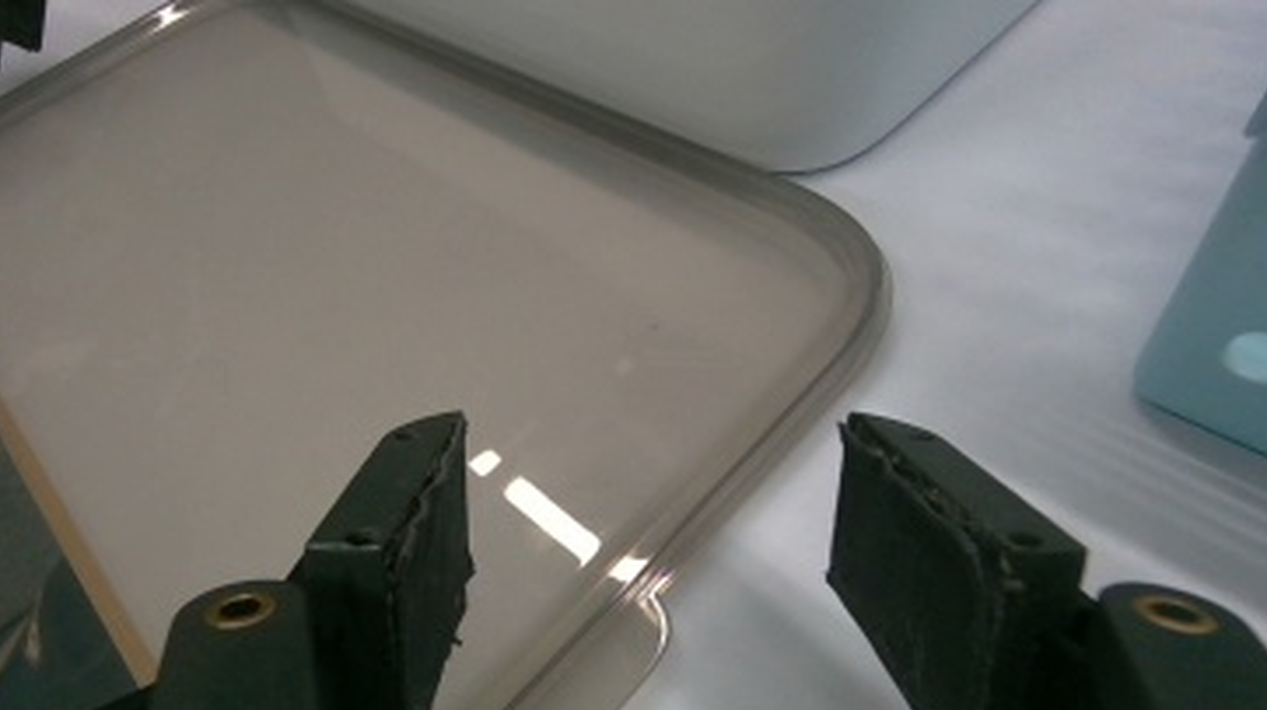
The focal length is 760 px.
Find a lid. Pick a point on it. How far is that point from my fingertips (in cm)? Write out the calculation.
Where the fingertips would meet: pixel (645, 464), depth ≈ 11.2 cm
Lid: pixel (281, 236), depth ≈ 21.4 cm
Forward = object depth - fingertip depth = 21.4 - 11.2 = 10.2 cm
Right of the fingertips ≈ -9.5 cm
Down from the fingertips ≈ -5.8 cm
Total distance = √(forward² + right² + down²) = √(10.2² + (-9.5)² + (-5.8)²) = 15.1 cm
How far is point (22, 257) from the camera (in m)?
0.231
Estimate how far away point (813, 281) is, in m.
0.167
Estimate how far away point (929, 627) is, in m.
0.077
